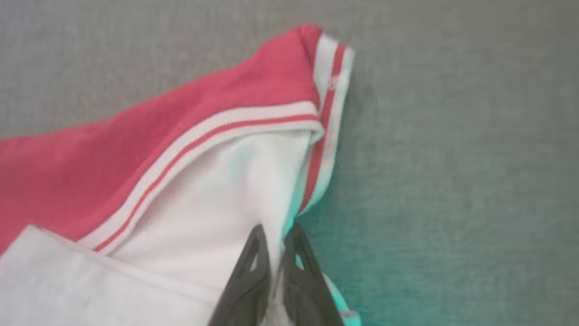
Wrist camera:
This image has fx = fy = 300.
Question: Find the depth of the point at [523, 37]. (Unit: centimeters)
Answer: 13.6 centimeters

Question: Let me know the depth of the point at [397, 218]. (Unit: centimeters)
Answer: 12.0 centimeters

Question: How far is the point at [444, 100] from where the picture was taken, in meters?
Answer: 0.131 meters

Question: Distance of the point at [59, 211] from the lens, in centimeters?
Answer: 13.6 centimeters

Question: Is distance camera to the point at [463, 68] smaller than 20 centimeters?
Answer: yes

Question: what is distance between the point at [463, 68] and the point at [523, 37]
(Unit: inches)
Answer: 1.2 inches

